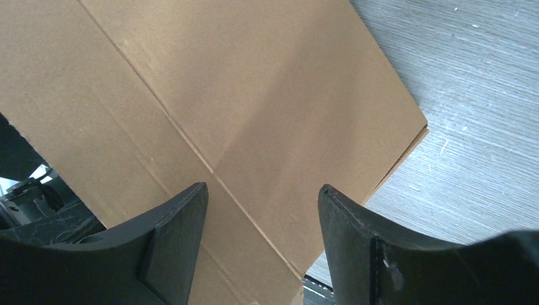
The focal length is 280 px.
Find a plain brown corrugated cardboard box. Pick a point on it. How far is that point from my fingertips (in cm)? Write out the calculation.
Where the fingertips would meet: at (260, 189), depth: about 14.9 cm
Plain brown corrugated cardboard box: at (240, 94), depth: about 17.5 cm
Forward = object depth - fingertip depth = 17.5 - 14.9 = 2.6 cm
Right of the fingertips: about -1.3 cm
Down from the fingertips: about -5.7 cm
Total distance = sqrt(forward^2 + right^2 + down^2) = sqrt(2.6^2 + (-1.3)^2 + (-5.7)^2) = 6.4 cm
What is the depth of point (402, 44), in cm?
25.4
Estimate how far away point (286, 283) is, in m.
0.180
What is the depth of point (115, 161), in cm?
14.3
